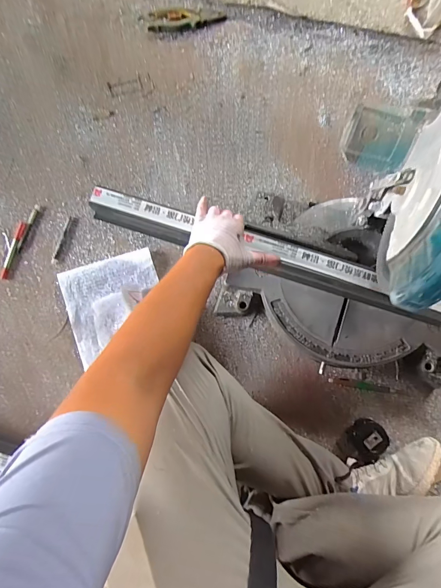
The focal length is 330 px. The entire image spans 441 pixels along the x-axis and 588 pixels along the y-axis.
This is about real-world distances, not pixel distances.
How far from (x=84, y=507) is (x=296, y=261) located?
48.1 cm

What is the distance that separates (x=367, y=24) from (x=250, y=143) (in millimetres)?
429

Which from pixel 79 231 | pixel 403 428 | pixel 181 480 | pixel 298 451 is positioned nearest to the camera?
pixel 181 480

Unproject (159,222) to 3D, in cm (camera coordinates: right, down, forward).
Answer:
(-11.4, -13.1, 62.1)

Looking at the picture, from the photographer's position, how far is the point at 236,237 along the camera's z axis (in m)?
0.547

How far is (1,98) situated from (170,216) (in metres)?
0.638

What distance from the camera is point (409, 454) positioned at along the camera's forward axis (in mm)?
616

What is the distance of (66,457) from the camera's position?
8.66 inches

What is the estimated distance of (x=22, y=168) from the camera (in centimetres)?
81.6

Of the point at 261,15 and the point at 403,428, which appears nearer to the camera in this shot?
the point at 403,428

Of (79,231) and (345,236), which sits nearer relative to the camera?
(345,236)

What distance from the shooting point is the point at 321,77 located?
82.7 cm

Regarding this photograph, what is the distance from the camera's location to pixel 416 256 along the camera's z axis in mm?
376

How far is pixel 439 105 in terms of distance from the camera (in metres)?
0.486

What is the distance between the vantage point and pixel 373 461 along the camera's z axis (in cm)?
63.9

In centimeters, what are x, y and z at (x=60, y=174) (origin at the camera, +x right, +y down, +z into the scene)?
(-38.7, -28.7, 80.5)

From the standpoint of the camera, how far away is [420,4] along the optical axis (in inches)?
33.59

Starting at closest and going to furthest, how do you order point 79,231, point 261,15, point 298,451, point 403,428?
1. point 298,451
2. point 403,428
3. point 79,231
4. point 261,15

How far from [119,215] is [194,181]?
238 mm

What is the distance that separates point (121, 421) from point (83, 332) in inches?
18.56

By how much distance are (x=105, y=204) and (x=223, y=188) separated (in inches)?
11.45

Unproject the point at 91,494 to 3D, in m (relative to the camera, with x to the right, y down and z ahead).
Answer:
(-0.081, 0.126, 0.205)

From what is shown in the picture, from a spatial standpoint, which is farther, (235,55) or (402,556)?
(235,55)
